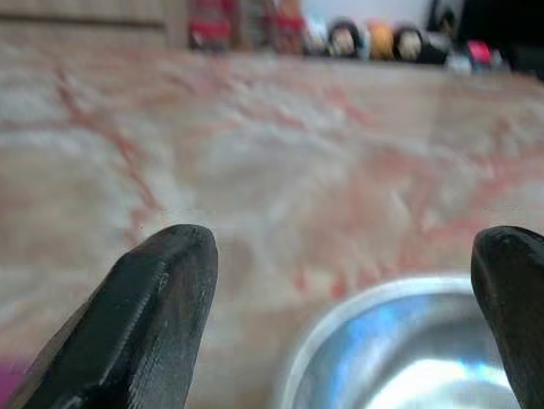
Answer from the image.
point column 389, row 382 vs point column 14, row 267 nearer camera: Point column 389, row 382
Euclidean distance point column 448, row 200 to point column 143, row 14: 84.8 cm
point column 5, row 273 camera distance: 28.2 cm
